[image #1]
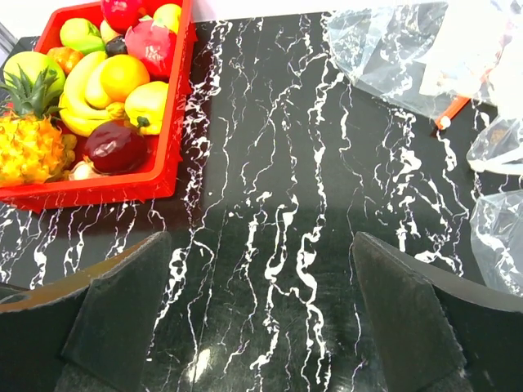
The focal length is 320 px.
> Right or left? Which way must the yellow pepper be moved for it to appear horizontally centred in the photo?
right
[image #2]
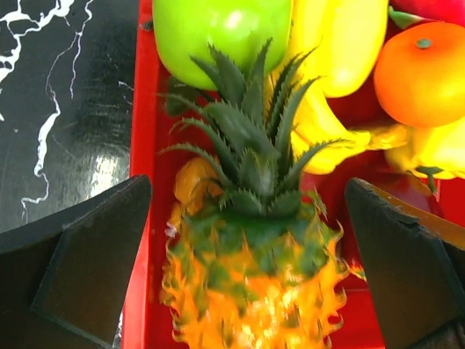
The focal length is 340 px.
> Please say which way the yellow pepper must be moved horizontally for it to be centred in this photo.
left
